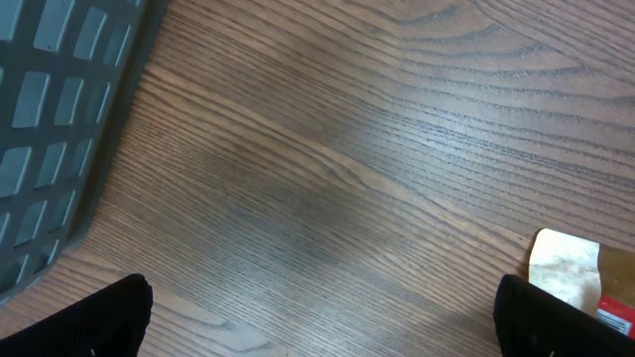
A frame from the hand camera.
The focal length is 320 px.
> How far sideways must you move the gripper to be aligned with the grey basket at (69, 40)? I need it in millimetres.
Close to 116mm to the left.
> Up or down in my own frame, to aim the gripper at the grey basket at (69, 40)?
Move up.
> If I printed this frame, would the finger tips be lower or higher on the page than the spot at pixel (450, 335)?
In the frame, the finger tips appear higher than the spot at pixel (450, 335).
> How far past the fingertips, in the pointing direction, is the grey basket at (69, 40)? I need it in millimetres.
92mm.
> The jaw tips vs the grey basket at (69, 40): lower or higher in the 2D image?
The jaw tips are lower in the 2D image.
